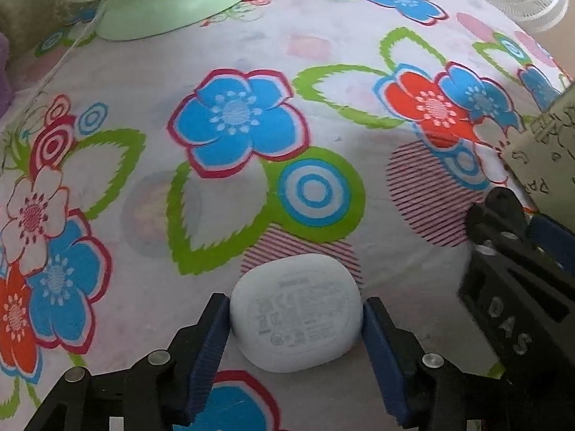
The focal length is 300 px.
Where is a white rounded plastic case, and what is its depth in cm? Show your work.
Pixel: (296, 311)
Edges: (232, 328), (360, 298)
Size in pixels = sqrt((360 - 232)^2 + (328 - 298)^2) = 131 px
Actual size ≈ 5.0 cm
Depth = focal length * actual size / size in pixels = 300 * 5.0 / 131 = 11.5 cm
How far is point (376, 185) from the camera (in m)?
0.15
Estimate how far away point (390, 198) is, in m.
0.15
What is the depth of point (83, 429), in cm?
4.5
